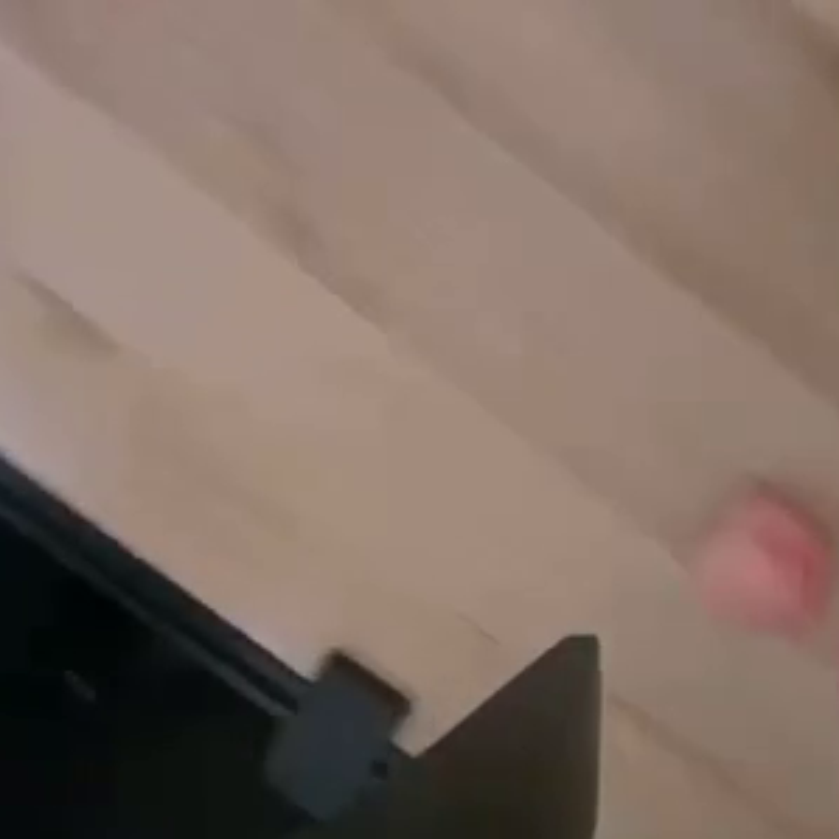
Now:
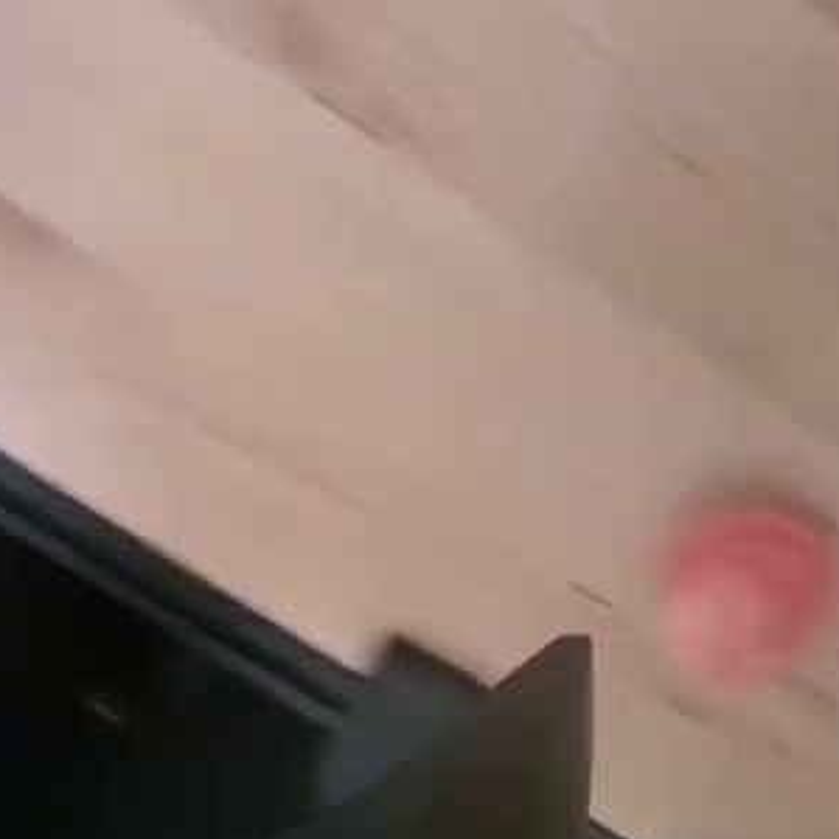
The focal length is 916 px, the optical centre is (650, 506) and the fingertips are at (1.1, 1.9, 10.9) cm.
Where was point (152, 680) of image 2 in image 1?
[123, 665]
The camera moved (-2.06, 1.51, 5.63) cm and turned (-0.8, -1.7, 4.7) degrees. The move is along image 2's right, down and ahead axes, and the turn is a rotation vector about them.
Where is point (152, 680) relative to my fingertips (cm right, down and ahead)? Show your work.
In image 1: (123, 665)
Lens distortion: small, but there's too little parallax to triangulate reliably
Depth by eye ≈ 21.4 cm
Right of the camera = (x - centre x) · depth / focal length = (152 - 650) · 21.4 / 916 = -11.6 cm
Down from the camera = (y - centre y) · depth / focal length = (680 - 506) · 21.4 / 916 = 4.1 cm
From the fingertips = (right, down, depth) - fingertips = (-11.6, 4.1, 21.4) - (1.1, 1.9, 10.9) = (-12.7, 2.2, 10.5) cm
Between the fingers? no
